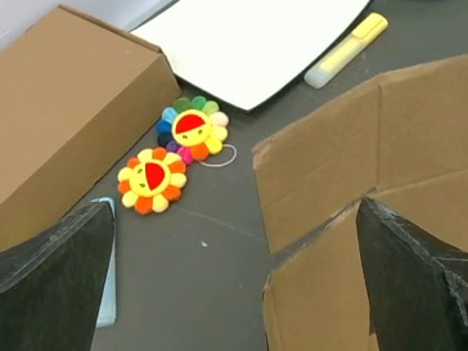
1. After spinning the image half a turn, is the orange flower toy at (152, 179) on the right-hand side?
A: yes B: no
A
2. Two boxes are each made to snugly fit one item, the orange flower toy or the paper box at (0, 157). Which box is made for the paper box at (0, 157), the smaller box or the bigger box?
A: the smaller box B: the bigger box
B
